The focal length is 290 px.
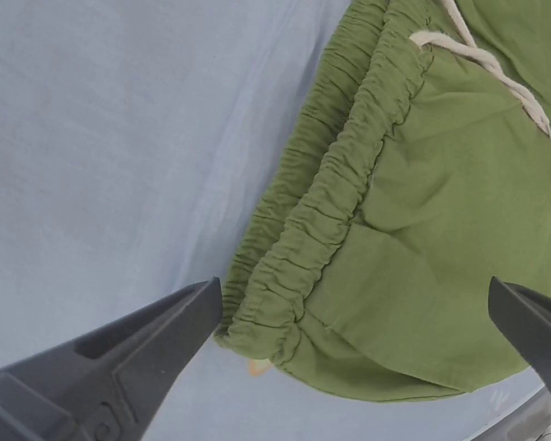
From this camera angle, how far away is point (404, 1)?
0.359ft

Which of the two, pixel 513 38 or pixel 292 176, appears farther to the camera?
pixel 513 38

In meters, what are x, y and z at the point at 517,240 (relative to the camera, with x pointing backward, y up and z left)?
(-0.183, -0.027, -0.187)

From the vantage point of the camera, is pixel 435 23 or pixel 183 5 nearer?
pixel 183 5

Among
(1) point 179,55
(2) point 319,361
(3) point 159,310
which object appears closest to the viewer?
(3) point 159,310

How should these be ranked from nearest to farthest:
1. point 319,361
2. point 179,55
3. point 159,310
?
point 159,310 < point 179,55 < point 319,361

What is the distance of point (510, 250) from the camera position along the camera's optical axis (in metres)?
0.18

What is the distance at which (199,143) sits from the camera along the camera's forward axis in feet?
0.37

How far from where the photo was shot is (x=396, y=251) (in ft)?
0.43

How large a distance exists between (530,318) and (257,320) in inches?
3.61

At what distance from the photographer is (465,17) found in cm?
12.4

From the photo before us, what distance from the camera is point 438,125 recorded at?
12.5 cm

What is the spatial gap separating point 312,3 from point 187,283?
138mm

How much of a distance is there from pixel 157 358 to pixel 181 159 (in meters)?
0.07

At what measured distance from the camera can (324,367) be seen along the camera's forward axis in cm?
13.2

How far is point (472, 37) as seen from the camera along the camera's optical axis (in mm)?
132

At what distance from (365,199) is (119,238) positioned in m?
0.10

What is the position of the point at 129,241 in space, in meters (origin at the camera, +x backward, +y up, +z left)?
(-0.112, -0.010, 0.055)

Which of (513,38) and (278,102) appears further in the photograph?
(513,38)

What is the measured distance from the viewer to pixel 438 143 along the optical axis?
0.425 ft

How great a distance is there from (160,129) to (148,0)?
0.173 feet

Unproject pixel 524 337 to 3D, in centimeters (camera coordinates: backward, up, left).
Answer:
(-6.4, -3.9, -6.7)

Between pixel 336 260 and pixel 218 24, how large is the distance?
0.363 feet
